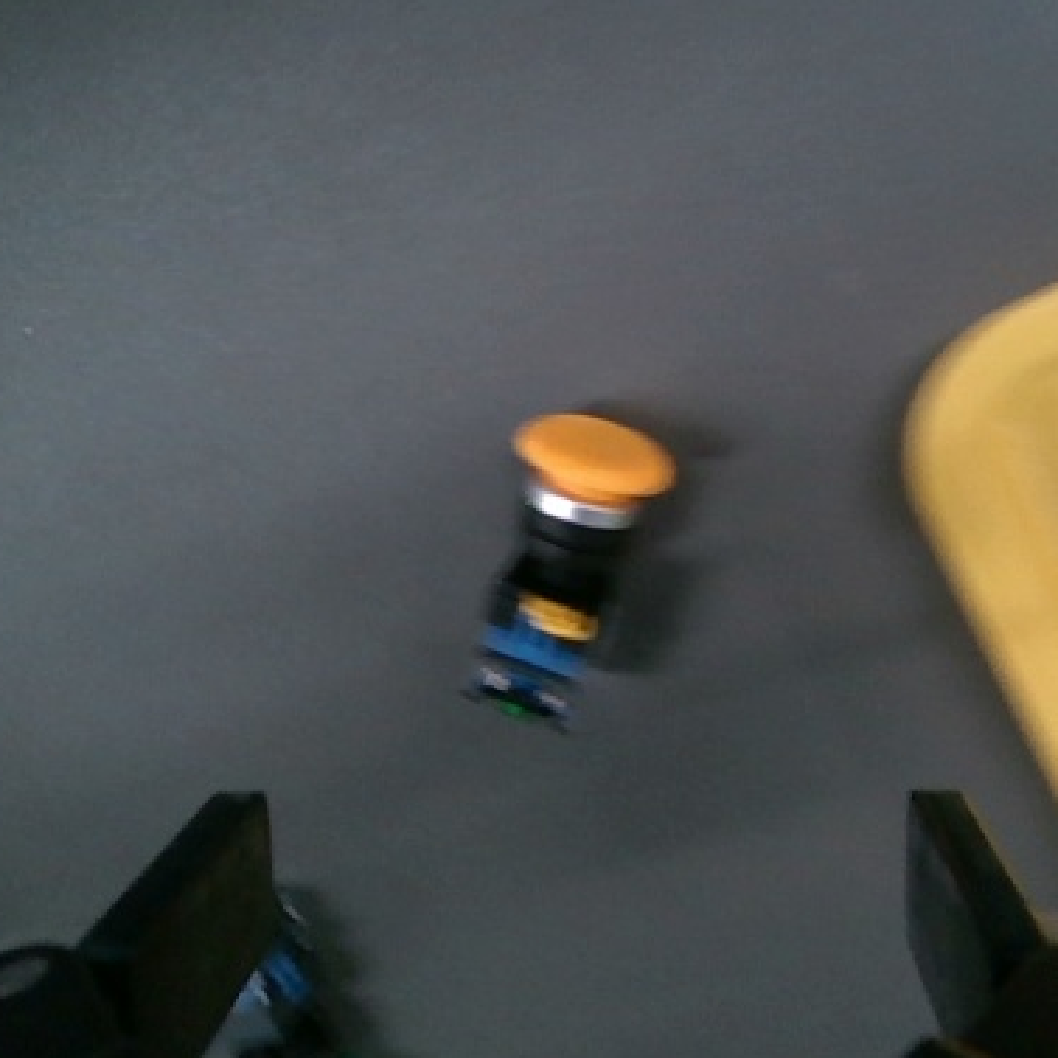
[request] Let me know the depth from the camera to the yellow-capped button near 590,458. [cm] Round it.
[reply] 27 centimeters
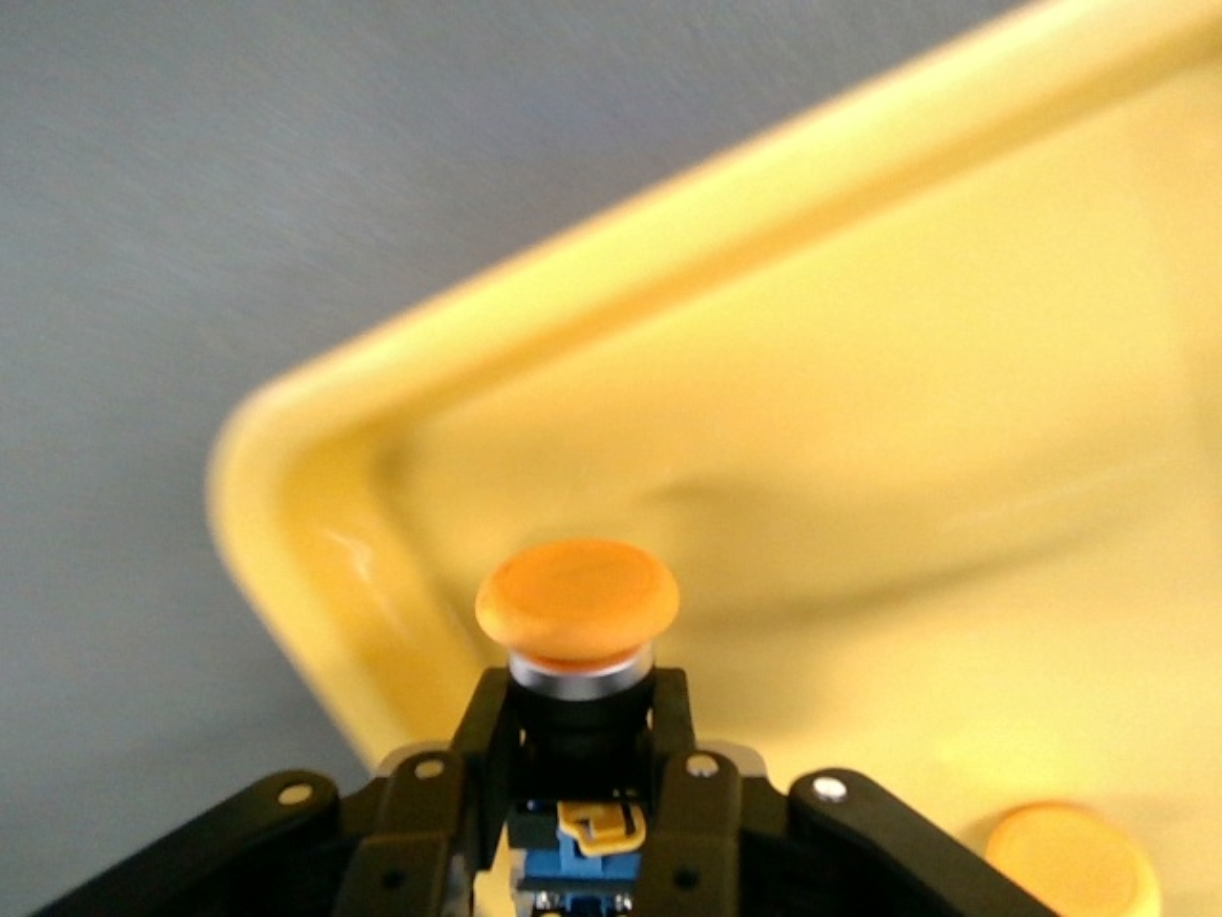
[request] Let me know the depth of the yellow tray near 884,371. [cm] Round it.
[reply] 17 centimeters
